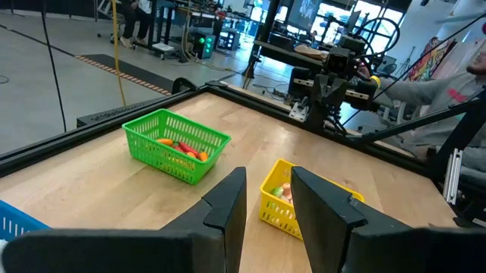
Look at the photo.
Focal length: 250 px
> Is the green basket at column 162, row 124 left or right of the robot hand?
left
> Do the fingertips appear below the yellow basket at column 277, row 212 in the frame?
no
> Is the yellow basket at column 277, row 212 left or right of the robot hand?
right
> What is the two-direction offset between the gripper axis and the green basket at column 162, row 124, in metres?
0.170 metres left and 0.081 metres down
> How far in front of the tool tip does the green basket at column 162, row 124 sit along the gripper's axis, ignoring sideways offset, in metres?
roughly 0.360 metres
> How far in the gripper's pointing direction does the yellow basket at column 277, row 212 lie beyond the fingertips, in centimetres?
roughly 19.1 centimetres
